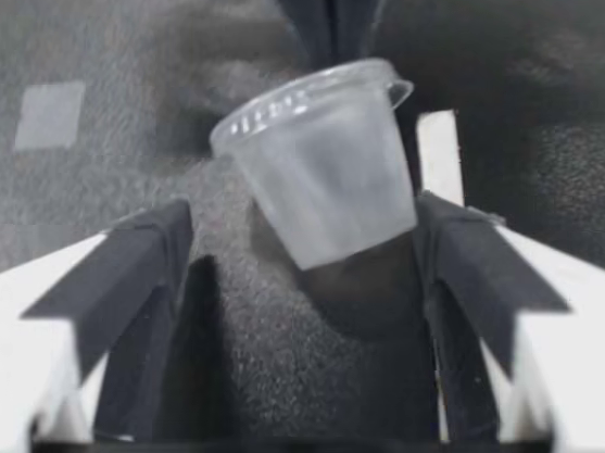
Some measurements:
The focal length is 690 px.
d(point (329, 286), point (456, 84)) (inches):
2
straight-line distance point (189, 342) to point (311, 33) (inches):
3
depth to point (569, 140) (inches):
6
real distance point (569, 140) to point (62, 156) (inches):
5
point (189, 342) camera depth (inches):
6
